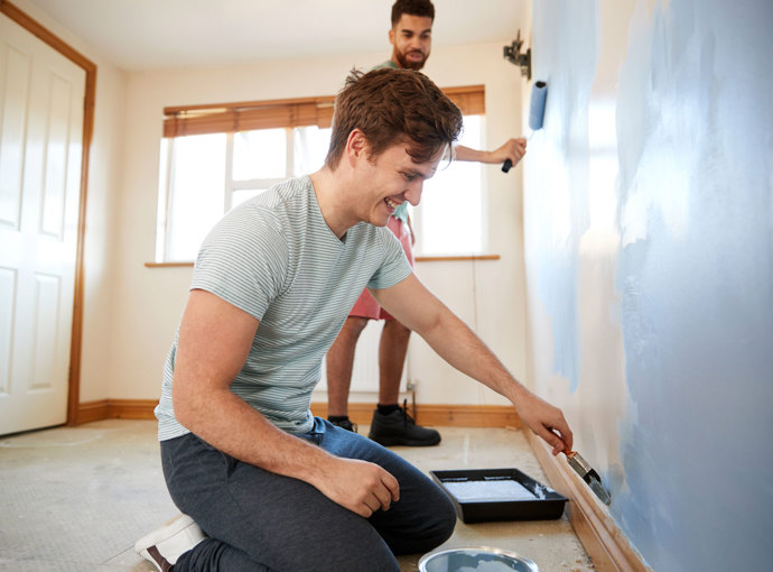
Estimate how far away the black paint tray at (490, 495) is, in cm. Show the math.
Edge pixels: (431, 472), (567, 501)
Real span ≈ 33.6 cm
Apparent span = sqrt((567 - 431)^2 + (501 - 472)^2) = 139 px
Focal length ≈ 560 px
Distance from the camera = focal length * real span / apparent span = 560 * 33.6 / 139 = 135.4 cm
